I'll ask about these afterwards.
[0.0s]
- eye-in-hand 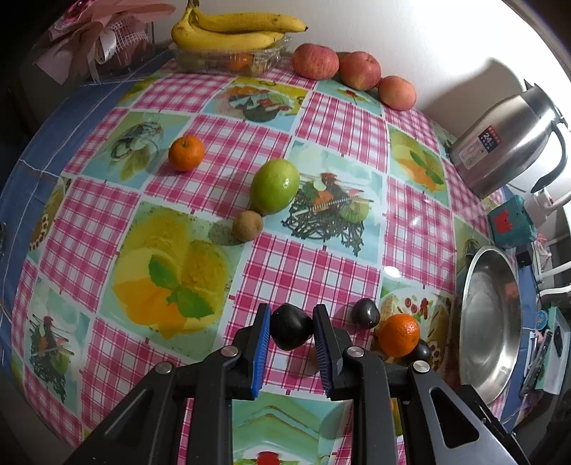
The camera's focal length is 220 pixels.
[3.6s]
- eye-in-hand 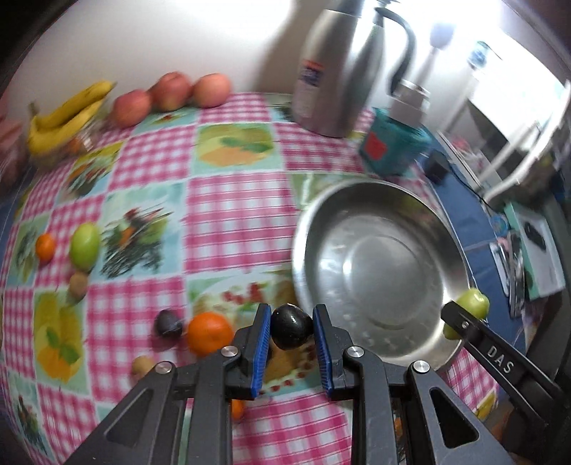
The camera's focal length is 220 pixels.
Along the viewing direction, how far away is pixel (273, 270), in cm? 20.8 cm
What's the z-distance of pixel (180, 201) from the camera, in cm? 22.2 cm
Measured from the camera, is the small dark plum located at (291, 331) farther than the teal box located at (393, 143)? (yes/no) no
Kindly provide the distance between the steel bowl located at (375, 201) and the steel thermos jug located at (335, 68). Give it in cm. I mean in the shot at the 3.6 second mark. 19.8 cm
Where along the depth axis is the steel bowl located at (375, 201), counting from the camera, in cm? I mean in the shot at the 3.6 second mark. 25.6 cm
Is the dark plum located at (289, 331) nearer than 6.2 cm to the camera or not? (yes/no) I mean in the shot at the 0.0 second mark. no
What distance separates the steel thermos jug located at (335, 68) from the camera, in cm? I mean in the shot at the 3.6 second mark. 22.0 cm
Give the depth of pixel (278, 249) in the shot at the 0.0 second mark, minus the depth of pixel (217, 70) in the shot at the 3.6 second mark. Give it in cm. -11.0 cm
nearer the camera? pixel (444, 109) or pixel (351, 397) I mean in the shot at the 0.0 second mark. pixel (351, 397)
